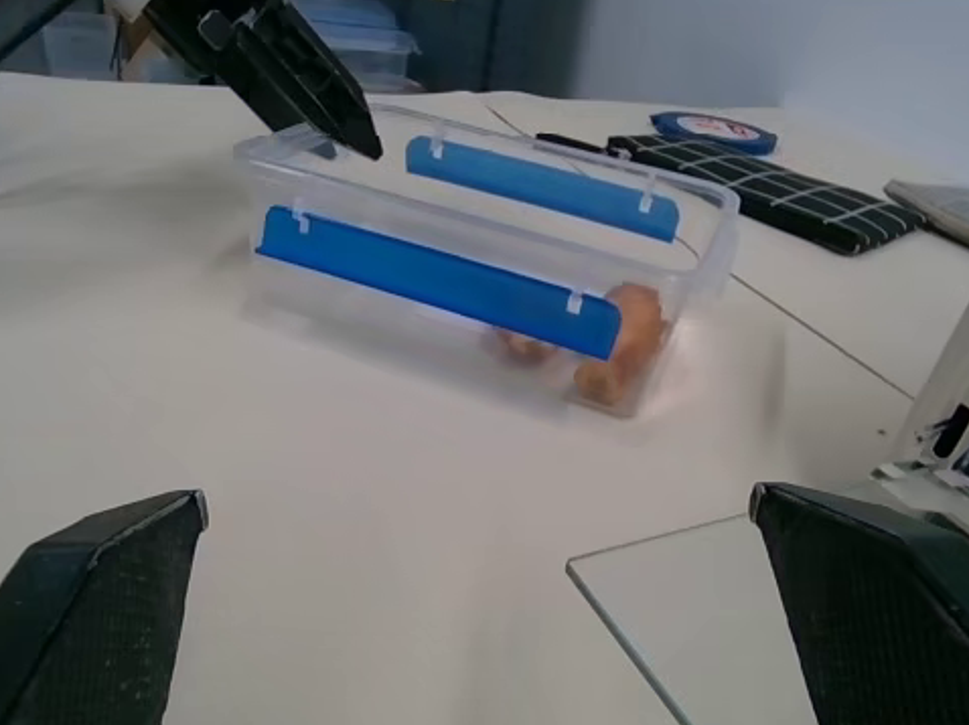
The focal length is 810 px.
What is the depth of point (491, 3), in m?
0.966
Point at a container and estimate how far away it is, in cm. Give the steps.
Pixel: (526, 266)
Edge pixels: (254, 205), (694, 309)
Apparent size = √((694 - 254)² + (309 - 205)²) = 452 px
True size ≈ 18.2 cm
Distance from the camera = focal length × true size / apparent size = 810 × 18.2 / 452 = 32.6 cm
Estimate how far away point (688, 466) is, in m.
0.305
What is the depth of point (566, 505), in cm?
27.6
